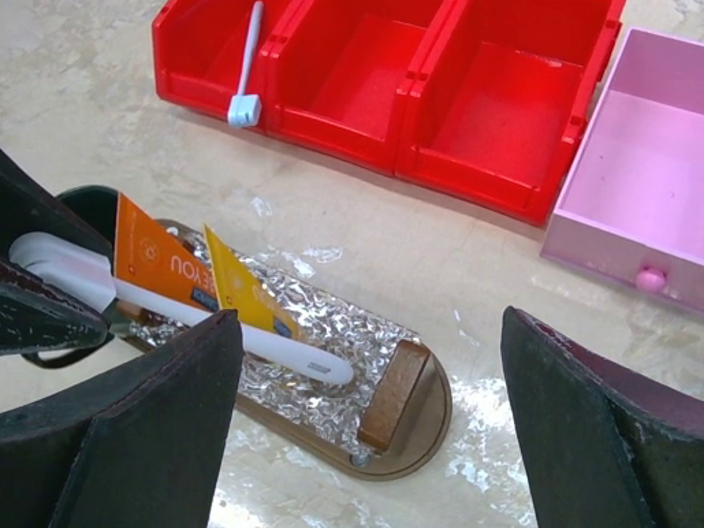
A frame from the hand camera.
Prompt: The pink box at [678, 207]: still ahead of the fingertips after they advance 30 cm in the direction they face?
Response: no

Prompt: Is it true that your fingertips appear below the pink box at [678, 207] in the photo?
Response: Yes.

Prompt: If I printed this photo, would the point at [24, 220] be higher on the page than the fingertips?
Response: Yes.

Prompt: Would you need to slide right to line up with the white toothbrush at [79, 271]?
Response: no

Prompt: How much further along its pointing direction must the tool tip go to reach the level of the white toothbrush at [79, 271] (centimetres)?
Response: 2.0 cm from the fingertips.

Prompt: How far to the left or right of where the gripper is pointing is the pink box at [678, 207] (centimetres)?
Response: Probably 23.3 cm right.

